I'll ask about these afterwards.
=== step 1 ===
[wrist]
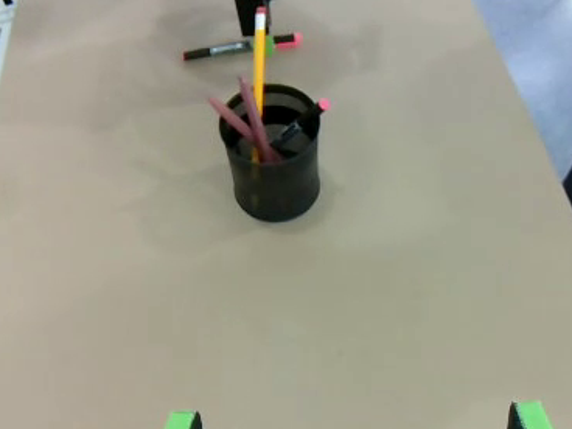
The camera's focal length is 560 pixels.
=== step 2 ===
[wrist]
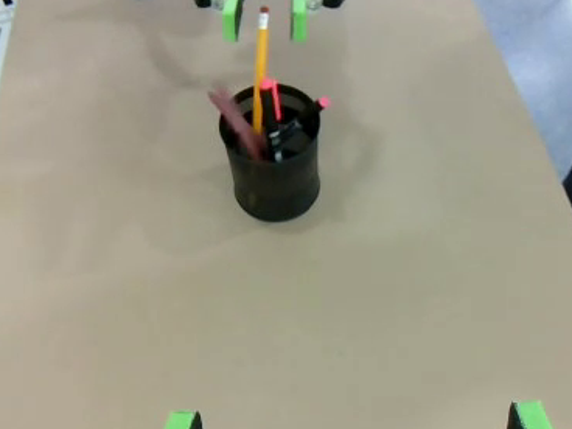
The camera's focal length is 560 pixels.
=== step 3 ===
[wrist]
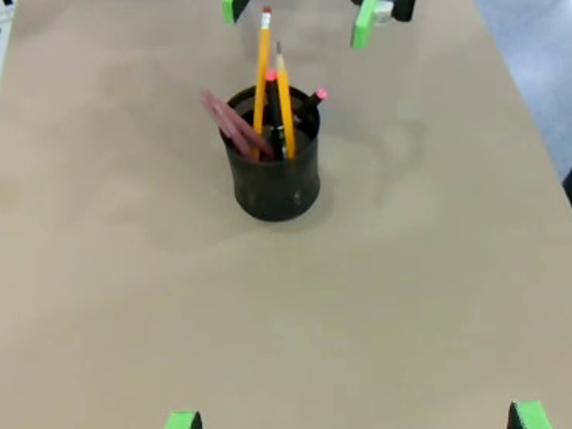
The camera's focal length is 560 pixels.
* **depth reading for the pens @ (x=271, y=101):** 0.480 m
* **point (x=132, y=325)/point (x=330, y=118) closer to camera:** point (x=132, y=325)
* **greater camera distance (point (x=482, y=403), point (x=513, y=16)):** point (x=513, y=16)
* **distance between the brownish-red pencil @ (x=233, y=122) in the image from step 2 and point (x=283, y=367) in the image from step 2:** 0.205 m
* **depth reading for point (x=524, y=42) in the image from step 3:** 1.905 m
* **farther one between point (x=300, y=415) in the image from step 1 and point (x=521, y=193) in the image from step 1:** point (x=521, y=193) in the image from step 1
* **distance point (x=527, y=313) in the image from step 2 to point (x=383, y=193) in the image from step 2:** 0.177 m
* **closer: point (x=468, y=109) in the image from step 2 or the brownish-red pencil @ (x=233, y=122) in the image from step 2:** the brownish-red pencil @ (x=233, y=122) in the image from step 2
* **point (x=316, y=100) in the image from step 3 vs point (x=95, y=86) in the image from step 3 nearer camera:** point (x=316, y=100) in the image from step 3
